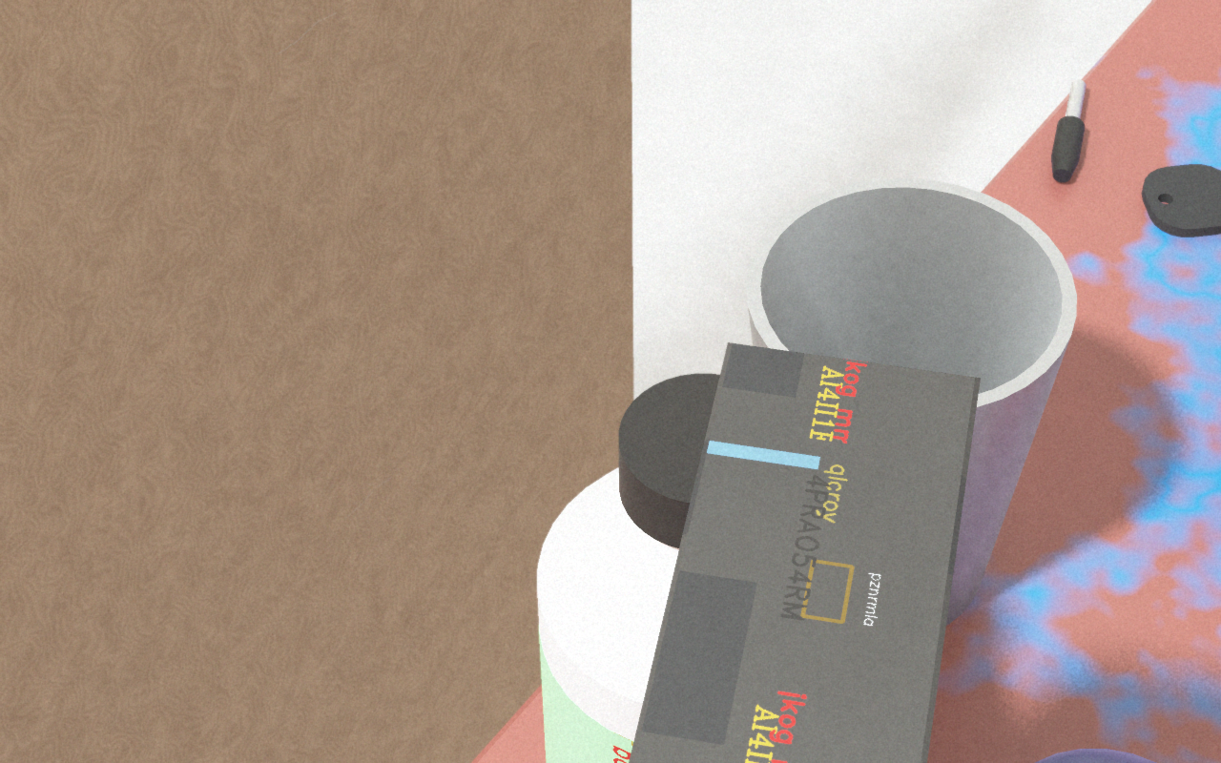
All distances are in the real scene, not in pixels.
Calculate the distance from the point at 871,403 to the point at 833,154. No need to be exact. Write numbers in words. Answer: one hundred thirty-nine centimetres
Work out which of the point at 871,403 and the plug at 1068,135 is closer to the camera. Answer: the point at 871,403
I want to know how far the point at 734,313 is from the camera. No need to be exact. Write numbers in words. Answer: one hundred sixty-two centimetres
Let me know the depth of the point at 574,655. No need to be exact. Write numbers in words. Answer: forty-four centimetres
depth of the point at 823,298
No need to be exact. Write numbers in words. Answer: fifty-four centimetres
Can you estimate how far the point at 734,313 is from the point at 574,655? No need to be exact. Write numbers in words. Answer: one hundred nineteen centimetres
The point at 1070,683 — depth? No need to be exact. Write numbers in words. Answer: fifty-four centimetres
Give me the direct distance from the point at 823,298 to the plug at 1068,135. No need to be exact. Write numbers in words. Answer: fifteen centimetres
